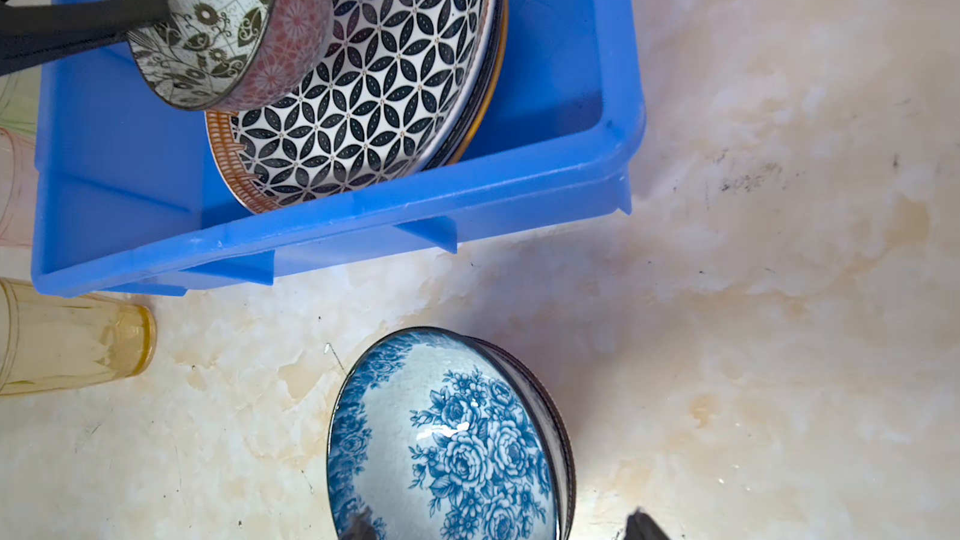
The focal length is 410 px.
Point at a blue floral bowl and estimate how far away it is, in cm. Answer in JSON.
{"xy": [449, 451], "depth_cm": 20.8}
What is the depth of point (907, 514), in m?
0.17
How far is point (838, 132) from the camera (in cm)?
18.4
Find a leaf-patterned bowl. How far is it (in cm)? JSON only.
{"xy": [236, 48], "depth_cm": 21.8}
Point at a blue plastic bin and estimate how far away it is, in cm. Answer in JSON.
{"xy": [143, 224], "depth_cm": 30.0}
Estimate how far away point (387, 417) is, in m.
0.20
